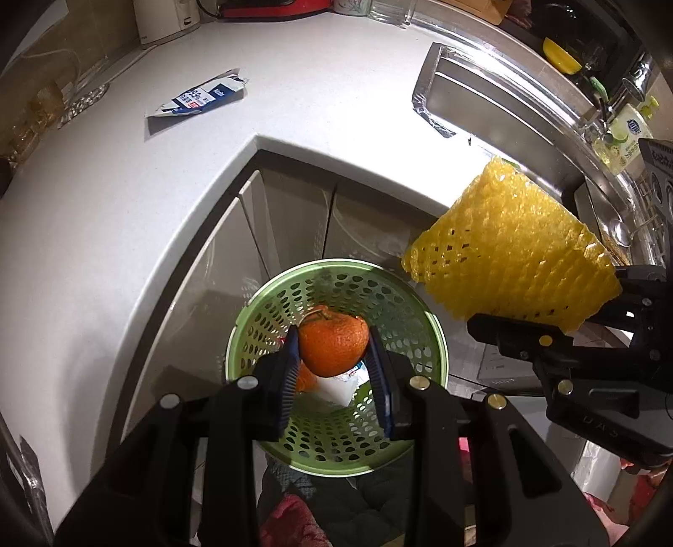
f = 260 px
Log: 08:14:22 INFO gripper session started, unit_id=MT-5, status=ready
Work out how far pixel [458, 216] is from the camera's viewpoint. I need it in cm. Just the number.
9.2
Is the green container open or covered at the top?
It is open at the top, with no lid on it.
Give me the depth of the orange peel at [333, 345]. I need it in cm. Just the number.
10.3
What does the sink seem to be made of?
Shiny metal, likely stainless steel
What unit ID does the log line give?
MT-5
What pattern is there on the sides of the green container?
Its sides are covered in rows of small holes.
